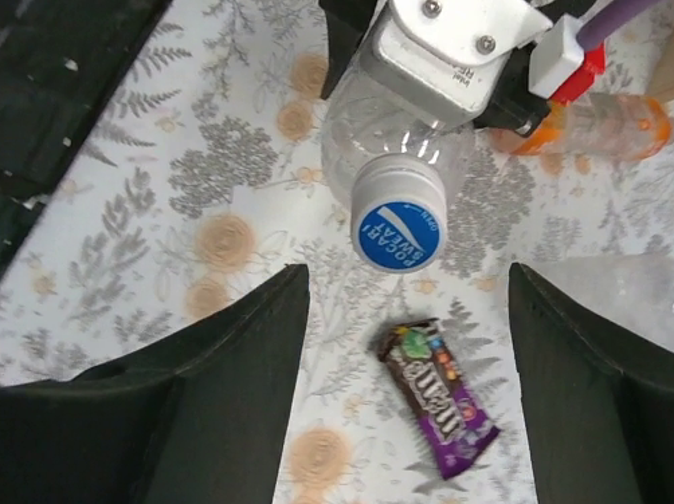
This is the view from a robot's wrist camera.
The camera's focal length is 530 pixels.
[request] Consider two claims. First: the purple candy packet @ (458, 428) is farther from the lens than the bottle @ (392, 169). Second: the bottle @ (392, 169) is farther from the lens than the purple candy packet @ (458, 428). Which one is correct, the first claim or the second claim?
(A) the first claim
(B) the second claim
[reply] (A)
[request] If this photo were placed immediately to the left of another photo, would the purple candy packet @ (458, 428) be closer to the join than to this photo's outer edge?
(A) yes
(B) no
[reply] (A)
